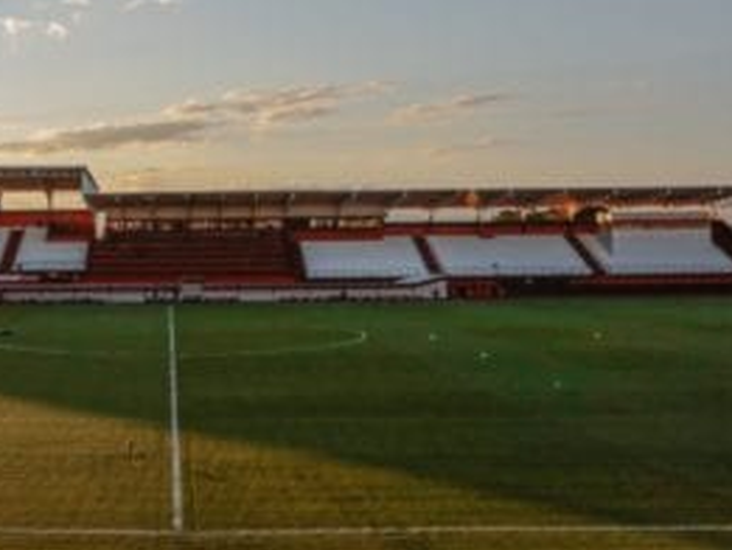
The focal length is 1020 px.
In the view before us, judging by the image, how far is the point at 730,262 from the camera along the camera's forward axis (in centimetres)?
6670

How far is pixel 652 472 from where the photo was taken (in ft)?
48.0

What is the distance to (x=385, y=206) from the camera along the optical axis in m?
70.5

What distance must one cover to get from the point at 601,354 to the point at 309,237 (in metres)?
41.8

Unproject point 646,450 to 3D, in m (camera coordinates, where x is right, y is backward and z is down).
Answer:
(3.85, -16.10, 2.47)

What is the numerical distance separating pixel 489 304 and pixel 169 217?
28019 mm

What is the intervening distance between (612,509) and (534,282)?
4898 cm

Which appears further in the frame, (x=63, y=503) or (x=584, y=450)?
(x=584, y=450)

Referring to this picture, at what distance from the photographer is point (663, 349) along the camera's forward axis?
30369mm

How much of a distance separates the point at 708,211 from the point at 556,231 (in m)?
9.75

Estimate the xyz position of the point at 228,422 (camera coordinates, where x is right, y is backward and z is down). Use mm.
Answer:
(-2475, -17944, 2558)

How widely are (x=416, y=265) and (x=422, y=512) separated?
52292 millimetres

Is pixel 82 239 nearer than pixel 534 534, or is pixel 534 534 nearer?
pixel 534 534

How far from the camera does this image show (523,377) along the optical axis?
24.2 metres

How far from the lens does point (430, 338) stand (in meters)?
33.7

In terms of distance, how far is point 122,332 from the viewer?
3530cm

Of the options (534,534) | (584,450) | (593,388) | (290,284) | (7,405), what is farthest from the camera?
(290,284)

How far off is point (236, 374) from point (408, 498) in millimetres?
12044

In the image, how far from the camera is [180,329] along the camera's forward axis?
36.7m

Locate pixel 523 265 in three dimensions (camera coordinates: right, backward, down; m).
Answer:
(8.89, -64.66, -0.74)

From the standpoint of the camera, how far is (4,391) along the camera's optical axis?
20708mm

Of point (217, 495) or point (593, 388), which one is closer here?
point (217, 495)

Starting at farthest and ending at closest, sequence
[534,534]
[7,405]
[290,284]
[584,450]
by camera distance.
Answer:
[290,284] → [7,405] → [584,450] → [534,534]
